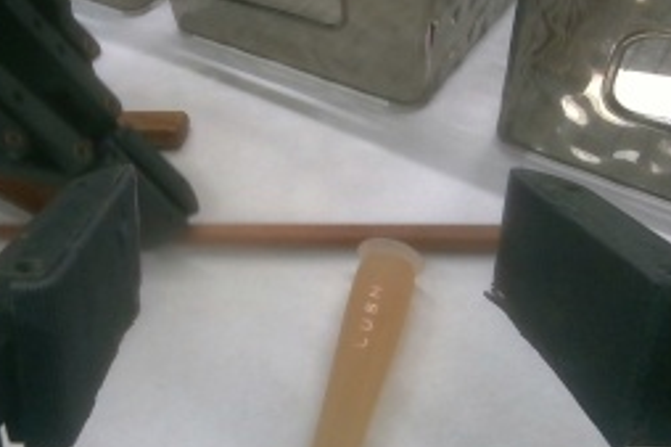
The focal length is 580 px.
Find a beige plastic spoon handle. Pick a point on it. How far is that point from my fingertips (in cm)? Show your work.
Where the fingertips would meet: pixel (311, 197), depth ~ 11.2 cm
Beige plastic spoon handle: pixel (381, 292), depth ~ 17.8 cm
Forward = object depth - fingertip depth = 17.8 - 11.2 = 6.6 cm
Right of the fingertips ~ 2.7 cm
Down from the fingertips ~ 3.3 cm
Straight-line distance = sqrt(forward**2 + right**2 + down**2) = sqrt(6.6**2 + 2.7**2 + 3.3**2) = 7.9 cm
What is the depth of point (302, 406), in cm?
16.4
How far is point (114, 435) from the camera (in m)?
0.166
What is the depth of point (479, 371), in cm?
16.3
